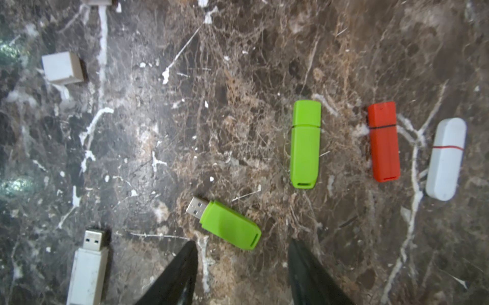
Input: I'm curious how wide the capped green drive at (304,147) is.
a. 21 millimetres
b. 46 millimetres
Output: a
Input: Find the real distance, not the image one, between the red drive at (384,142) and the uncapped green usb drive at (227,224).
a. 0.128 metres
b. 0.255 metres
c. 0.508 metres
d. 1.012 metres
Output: a
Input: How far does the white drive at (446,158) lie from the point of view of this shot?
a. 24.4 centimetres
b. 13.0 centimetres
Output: b
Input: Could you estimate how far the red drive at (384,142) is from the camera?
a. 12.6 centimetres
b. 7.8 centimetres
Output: a
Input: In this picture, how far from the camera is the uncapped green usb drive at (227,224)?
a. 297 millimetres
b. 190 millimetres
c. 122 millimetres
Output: c
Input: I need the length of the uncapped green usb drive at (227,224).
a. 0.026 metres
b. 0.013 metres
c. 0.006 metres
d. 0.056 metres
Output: d
